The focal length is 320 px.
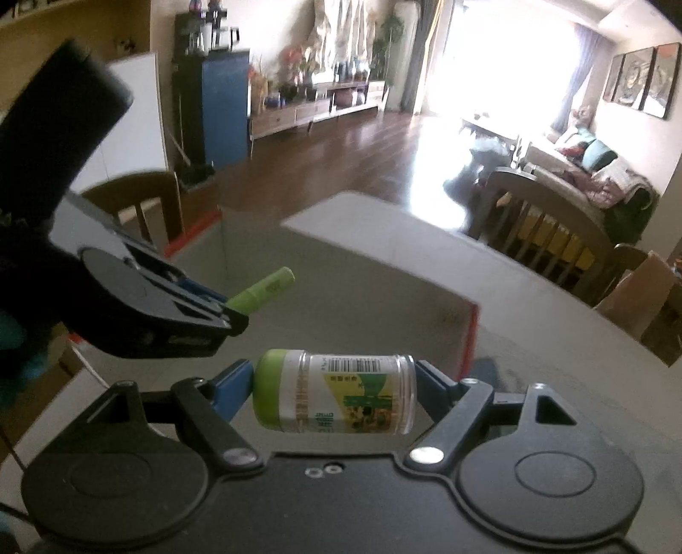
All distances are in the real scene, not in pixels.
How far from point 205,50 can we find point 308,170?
1.244m

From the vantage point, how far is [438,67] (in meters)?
3.617

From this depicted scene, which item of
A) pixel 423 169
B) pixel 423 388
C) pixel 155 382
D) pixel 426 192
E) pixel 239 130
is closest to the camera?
pixel 423 388

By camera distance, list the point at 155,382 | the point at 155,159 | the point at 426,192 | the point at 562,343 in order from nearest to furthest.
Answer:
the point at 155,382 < the point at 562,343 < the point at 155,159 < the point at 426,192

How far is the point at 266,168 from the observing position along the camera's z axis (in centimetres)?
227.8

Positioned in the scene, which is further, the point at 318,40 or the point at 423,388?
the point at 318,40

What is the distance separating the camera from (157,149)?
1.571m

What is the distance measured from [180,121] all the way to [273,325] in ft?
6.944

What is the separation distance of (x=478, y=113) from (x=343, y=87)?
1538 millimetres

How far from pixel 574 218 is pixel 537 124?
3.980 metres

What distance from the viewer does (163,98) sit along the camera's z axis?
5.427 feet

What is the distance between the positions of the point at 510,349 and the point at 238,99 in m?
2.264

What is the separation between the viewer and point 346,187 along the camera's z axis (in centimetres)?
219.6

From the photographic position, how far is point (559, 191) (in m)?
1.379

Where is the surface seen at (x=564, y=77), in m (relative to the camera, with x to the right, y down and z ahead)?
(3.060, -2.871, 2.650)

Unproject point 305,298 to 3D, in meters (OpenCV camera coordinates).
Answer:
(-0.033, 0.006, 0.349)

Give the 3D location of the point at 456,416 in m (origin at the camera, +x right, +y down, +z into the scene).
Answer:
(0.031, 0.032, 0.073)

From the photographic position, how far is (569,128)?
2906mm

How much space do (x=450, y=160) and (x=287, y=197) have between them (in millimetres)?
1871

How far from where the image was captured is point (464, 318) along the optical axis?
0.271 m

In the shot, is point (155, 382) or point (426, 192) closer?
point (155, 382)

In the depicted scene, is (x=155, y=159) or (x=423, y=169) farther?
(x=423, y=169)

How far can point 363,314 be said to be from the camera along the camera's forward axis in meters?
0.327
